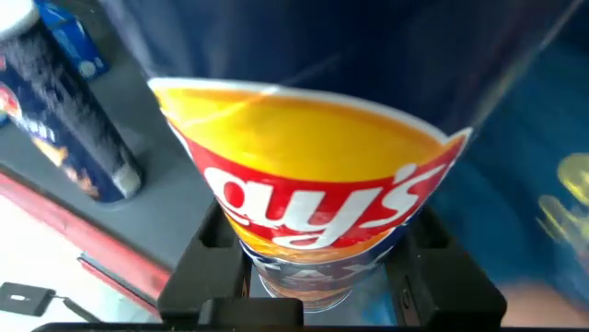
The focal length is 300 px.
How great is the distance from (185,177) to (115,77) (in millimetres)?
252

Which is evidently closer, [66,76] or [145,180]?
[66,76]

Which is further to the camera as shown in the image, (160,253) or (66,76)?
(160,253)

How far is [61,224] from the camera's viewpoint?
33.8 centimetres

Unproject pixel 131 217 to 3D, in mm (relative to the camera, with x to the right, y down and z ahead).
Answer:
(-183, 61, 339)

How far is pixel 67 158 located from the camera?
0.821 feet

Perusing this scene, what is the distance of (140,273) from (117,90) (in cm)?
30.1

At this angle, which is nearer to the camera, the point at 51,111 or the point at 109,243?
the point at 51,111

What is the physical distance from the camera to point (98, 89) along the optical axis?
47.2cm

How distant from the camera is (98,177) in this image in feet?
0.923

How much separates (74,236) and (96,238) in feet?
0.095

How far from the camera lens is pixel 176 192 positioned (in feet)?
1.173

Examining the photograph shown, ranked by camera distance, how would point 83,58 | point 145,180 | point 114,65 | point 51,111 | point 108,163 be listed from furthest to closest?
point 114,65, point 83,58, point 145,180, point 108,163, point 51,111

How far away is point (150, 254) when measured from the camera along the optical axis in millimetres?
313

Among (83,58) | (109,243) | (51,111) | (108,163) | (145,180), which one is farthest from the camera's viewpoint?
(83,58)

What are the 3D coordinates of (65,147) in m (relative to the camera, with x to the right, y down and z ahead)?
(-0.185, -0.013, 0.242)

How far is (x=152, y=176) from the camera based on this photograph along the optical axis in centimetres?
37.1

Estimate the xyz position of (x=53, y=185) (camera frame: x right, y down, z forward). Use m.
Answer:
(-0.295, 0.027, 0.367)

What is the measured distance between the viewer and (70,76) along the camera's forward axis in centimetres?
22.5

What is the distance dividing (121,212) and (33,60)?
192 mm

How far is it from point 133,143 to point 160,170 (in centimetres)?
6.7

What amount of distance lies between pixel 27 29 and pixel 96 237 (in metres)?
0.221

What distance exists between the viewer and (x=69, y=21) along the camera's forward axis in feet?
1.314
